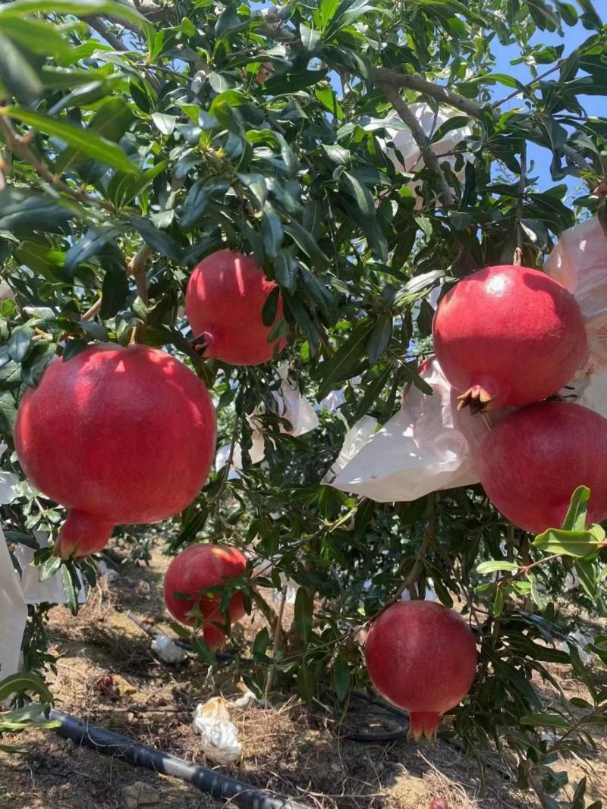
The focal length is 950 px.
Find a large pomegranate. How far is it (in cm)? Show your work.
Position in the image: (115, 440)
Opposite edges: (55, 553), (184, 365)
Size in pixels = √((184 - 55)² + (553 - 365)²) = 228 px
Physical size ≈ 11.9 cm
Depth = focal length × physical size / size in pixels = 950 × 11.9 / 228 = 49.6 cm
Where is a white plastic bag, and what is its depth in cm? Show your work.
Position in the image: (414, 446)
Opposite edges: (343, 490), (501, 412)
Size in pixels = √((501 - 343)² + (490 - 412)²) = 176 px
Physical size ≈ 12.5 cm
Depth = focal length × physical size / size in pixels = 950 × 12.5 / 176 = 67.5 cm
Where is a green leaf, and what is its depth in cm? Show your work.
Position in the image: (75, 137)
Opposite edges: (6, 108), (138, 170)
Size in pixels = √((138 - 6)² + (170 - 108)²) = 146 px
Physical size ≈ 5.9 cm
Depth = focal length × physical size / size in pixels = 950 × 5.9 / 146 = 38.4 cm
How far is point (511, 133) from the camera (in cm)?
65.9
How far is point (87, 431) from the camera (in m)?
0.48
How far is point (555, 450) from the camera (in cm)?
55.7
